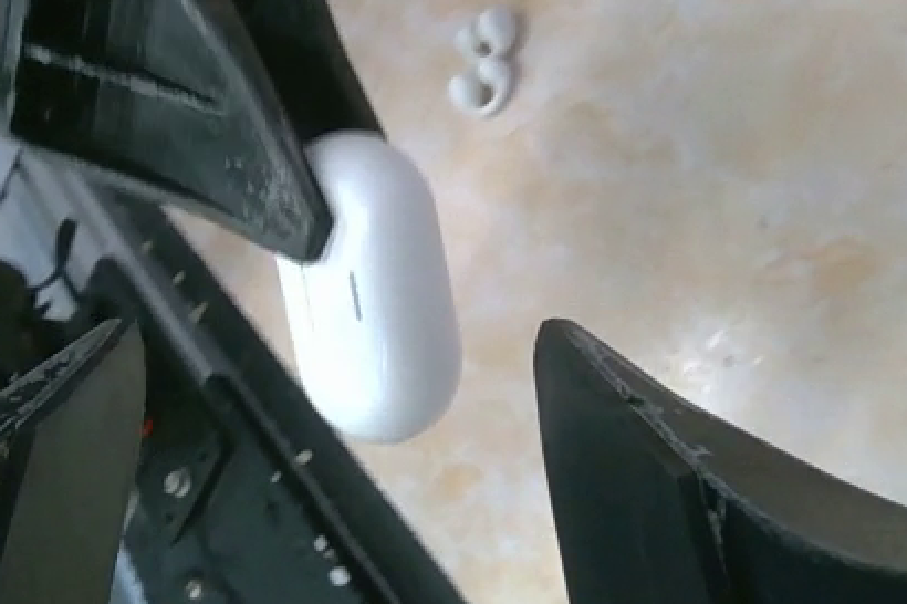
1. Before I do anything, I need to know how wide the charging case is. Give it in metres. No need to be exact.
0.04 m
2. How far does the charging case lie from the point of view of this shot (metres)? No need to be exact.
0.20 m
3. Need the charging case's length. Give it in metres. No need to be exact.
0.07 m
